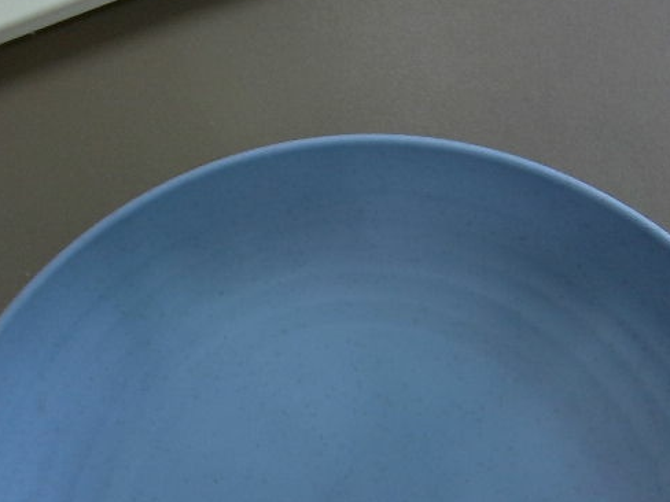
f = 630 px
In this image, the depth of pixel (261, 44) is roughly 8 inches.
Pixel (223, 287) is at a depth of 7 inches.
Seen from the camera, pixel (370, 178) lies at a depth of 7 inches.
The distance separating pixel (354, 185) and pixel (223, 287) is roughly 2 inches.
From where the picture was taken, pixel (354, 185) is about 7 inches away.
